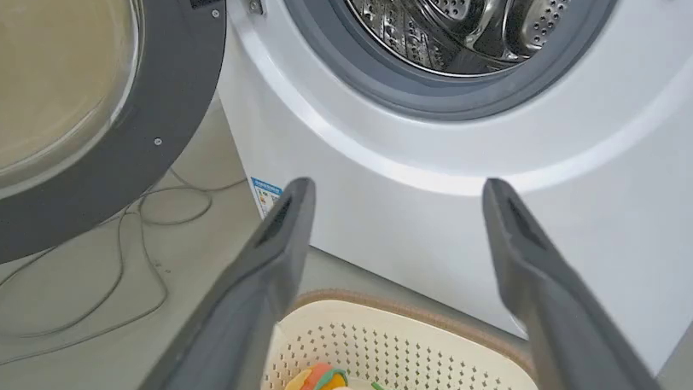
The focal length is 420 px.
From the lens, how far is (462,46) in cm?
73.2

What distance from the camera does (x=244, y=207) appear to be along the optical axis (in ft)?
2.847

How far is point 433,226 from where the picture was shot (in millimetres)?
495

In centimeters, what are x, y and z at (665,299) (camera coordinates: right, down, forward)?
(30.0, 9.9, 36.7)

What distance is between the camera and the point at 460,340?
424 millimetres

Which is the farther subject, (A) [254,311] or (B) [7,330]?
(B) [7,330]

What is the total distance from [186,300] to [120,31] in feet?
1.426

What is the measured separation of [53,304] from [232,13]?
0.580 meters

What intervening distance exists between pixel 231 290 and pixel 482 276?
467 millimetres

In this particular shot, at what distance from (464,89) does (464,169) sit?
0.286 ft

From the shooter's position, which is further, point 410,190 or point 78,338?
point 78,338

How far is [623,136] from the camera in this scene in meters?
0.313

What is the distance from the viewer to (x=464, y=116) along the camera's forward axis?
1.321ft

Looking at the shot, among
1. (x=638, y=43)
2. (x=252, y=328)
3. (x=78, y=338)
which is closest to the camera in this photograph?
(x=252, y=328)

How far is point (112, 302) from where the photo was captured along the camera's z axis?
2.383 ft

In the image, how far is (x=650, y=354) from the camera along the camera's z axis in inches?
16.40

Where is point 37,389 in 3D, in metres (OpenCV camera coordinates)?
(-0.422, 0.266, 0.621)

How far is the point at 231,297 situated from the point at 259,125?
1.746ft

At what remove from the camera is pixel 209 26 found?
1.509 ft

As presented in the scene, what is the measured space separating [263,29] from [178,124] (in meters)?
0.148

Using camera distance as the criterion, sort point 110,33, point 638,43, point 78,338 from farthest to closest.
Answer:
point 78,338 > point 110,33 > point 638,43

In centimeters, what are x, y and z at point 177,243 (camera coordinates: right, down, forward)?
(-31.0, 8.8, 81.8)

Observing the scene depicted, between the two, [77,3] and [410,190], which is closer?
[77,3]
